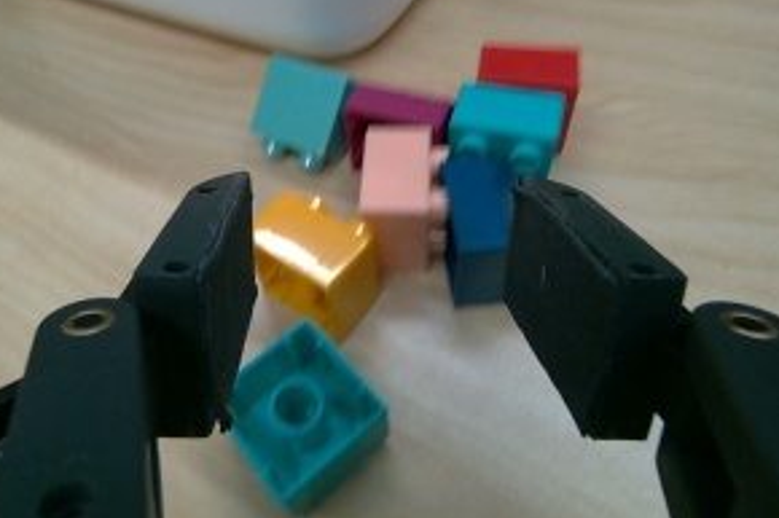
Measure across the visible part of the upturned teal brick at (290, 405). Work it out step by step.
Real span ≈ 3.6 cm
Edges: (252, 359), (348, 474)
Span in the image = √((348 − 252)² + (474 − 359)²) = 150 px
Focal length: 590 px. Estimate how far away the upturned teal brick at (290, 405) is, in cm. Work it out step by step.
Distance = focal length × real span / span in the image = 590 × 3.6 / 150 = 14.2 cm
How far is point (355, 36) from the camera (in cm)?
23.1
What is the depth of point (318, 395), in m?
0.14
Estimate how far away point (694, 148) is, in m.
0.20
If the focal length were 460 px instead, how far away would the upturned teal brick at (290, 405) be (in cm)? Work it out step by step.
Distance = focal length × real span / span in the image = 460 × 3.6 / 150 = 11.0 cm
